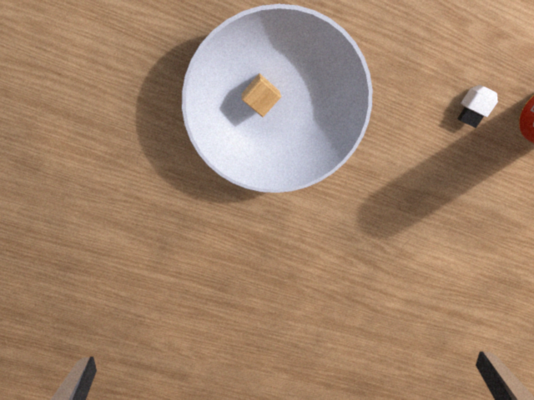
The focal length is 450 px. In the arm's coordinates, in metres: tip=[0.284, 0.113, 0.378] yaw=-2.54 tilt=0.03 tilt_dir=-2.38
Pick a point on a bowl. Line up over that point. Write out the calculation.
Bowl: pixel (305, 108)
Where the gripper would land: (254, 97)
Error right in the picture ≈ 0.046 m
Error up in the picture ≈ -0.017 m
Picture right, in the arm's axes = (cos(yaw), sin(yaw)) = (cos(-2.54), sin(-2.54)) = (-0.824, -0.566)
Picture up, in the arm's axes = (-sin(yaw), cos(yaw)) = (0.566, -0.824)
Move = error right × picture right + error up × picture up = 0.046 × (-0.824, -0.566) + (-0.017) × (0.566, -0.824) = (-0.048, -0.012) m
Goal = tip + move = (0.284, 0.113) + (-0.048, -0.012) = (0.236, 0.101) m
Distance to move = √((-0.048)² + (-0.012)²) = 0.049 m
Lined up before the move (within 0.02 m)? 0.049 ≥ 0.02, so no
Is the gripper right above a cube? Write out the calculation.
Cube: pixel (261, 95)
Where the gripper would land: (254, 97)
Error right in the picture ≈ 0.005 m
Error up in the picture ≈ 0.002 m
Picture right, in the arm's axes = (cos(yaw), sin(yaw)) = (cos(-2.54), sin(-2.54)) = (-0.824, -0.566)
Picture up, in the arm's axes = (-sin(yaw), cos(yaw)) = (0.566, -0.824)
Move = error right × picture right + error up × picture up = 0.005 × (-0.824, -0.566) + 0.002 × (0.566, -0.824) = (-0.003, -0.004) m
Goal = tip + move = (0.284, 0.113) + (-0.003, -0.004) = (0.281, 0.109) m
Distance to move = √((-0.003)² + (-0.004)²) = 0.005 m
Lined up (within 0.02 m)? 0.005 < 0.02, so yes
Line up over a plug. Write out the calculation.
Plug: pixel (477, 105)
Where the gripper would land: (254, 97)
Error right in the picture ≈ 0.195 m
Error up in the picture ≈ -0.013 m
Picture right, in the arm's axes = (cos(yaw), sin(yaw)) = (cos(-2.54), sin(-2.54)) = (-0.824, -0.566)
Picture up, in the arm's axes = (-sin(yaw), cos(yaw)) = (0.566, -0.824)
Move = error right × picture right + error up × picture up = 0.195 × (-0.824, -0.566) + (-0.013) × (0.566, -0.824) = (-0.168, -0.100) m
Goal = tip + move = (0.284, 0.113) + (-0.168, -0.100) = (0.116, 0.013) m
Distance to move = √((-0.168)² + (-0.100)²) = 0.196 m
Lined up before the move (within 0.02 m)? 0.196 ≥ 0.02, so no
